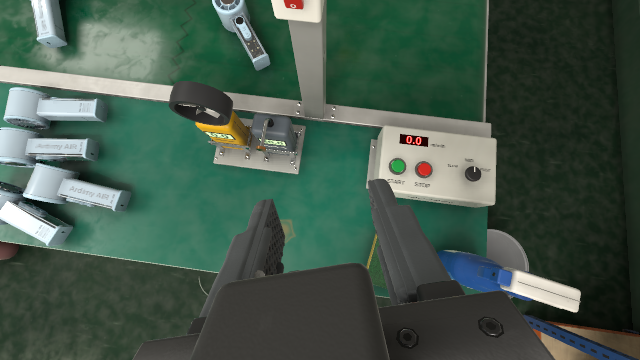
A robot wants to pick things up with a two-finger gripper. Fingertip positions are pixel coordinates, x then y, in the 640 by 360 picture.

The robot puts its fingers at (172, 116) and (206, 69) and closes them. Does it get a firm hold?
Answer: No

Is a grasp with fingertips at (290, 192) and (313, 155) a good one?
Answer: No

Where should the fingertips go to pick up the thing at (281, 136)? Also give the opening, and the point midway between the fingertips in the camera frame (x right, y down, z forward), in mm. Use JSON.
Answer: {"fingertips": [[191, 127], [225, 79]], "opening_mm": 82, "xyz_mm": [-153, -106, 377]}

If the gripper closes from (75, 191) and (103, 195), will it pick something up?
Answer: No

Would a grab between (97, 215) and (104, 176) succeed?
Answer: Yes

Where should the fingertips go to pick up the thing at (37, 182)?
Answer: [[82, 209], [95, 177]]

